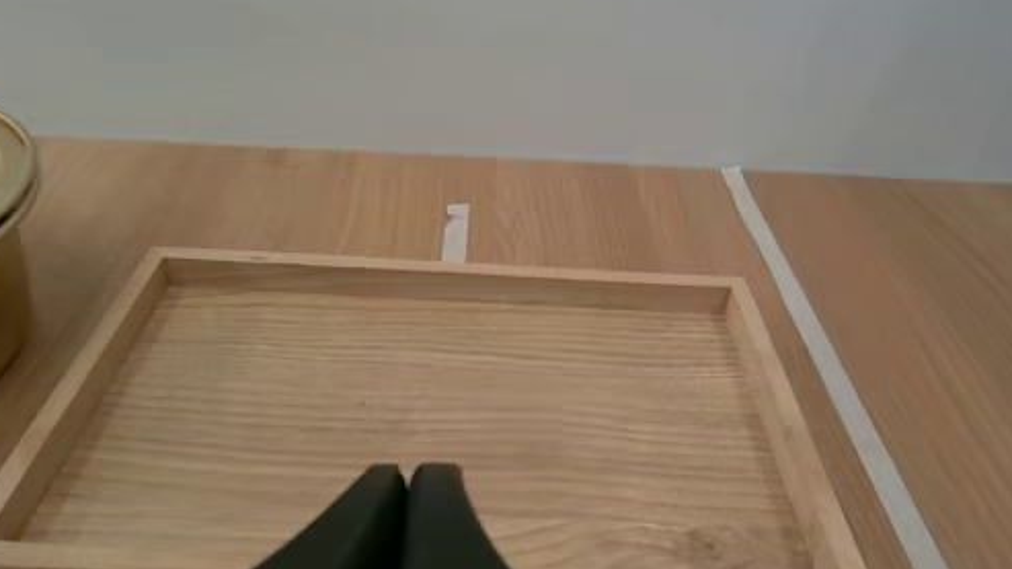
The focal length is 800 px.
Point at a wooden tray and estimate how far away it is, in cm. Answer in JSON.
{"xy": [616, 415], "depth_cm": 29.8}
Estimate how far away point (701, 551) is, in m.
0.25
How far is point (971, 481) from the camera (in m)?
0.29
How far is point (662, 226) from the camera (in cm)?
42.8
